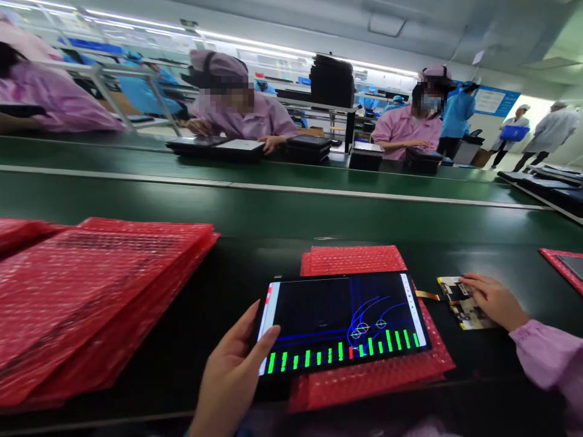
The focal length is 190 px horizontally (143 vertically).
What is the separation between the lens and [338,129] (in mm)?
3845

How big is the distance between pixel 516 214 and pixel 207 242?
1201 millimetres

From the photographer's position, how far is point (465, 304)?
0.896 ft

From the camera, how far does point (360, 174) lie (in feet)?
3.226

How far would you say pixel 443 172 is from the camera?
297.7cm

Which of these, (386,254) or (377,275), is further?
(386,254)

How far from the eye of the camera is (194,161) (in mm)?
1155

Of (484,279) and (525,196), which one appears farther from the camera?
(525,196)

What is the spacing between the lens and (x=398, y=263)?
0.361 metres

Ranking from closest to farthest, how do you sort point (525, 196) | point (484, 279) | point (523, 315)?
point (523, 315)
point (484, 279)
point (525, 196)

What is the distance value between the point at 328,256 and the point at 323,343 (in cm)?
18.7

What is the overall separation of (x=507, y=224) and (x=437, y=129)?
1013 millimetres

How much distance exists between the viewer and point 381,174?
0.956 meters

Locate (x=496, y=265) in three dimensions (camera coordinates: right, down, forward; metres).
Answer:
(1.132, 0.378, 0.758)

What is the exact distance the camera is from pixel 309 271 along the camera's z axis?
390 mm

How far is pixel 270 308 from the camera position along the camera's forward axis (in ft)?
1.045

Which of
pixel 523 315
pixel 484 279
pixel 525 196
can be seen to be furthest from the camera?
pixel 525 196

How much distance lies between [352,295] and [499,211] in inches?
37.15

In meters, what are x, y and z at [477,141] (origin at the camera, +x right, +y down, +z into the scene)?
(3.734, -2.234, 2.930)

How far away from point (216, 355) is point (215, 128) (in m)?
1.534

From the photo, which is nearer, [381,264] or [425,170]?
[381,264]

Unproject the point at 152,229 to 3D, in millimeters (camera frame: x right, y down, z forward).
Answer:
(-229, 26, 493)

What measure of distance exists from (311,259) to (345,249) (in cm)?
7.5
